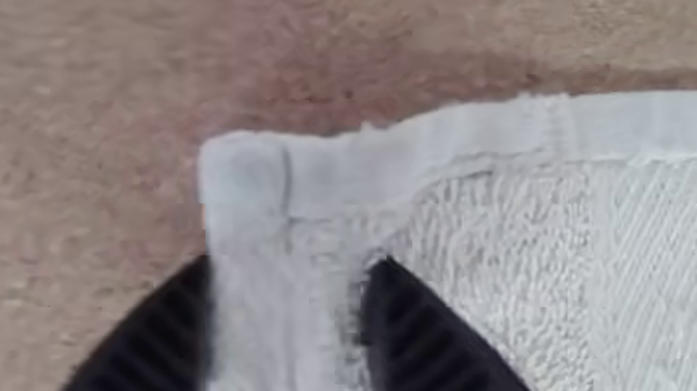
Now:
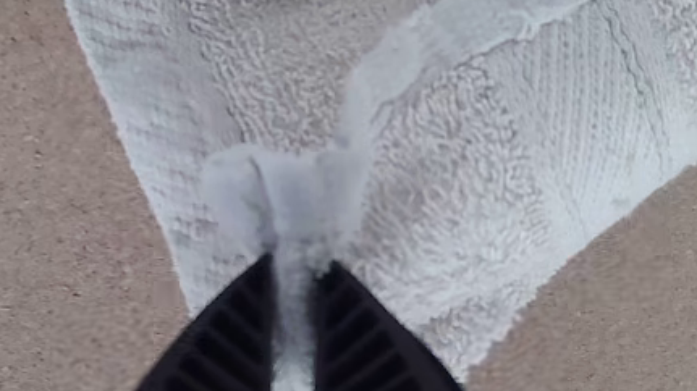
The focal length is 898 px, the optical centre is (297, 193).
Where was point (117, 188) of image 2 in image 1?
out of view
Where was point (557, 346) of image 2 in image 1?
out of view
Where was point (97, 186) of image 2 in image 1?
out of view
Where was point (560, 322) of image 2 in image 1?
out of view
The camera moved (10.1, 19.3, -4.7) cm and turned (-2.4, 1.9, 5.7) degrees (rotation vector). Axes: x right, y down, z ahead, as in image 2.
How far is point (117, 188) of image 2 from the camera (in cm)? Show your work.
In image 1: out of view, so can't triangulate
Depth ≈ 19.6 cm
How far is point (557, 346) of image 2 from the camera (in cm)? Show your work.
In image 1: out of view, so can't triangulate
Depth ≈ 21.3 cm
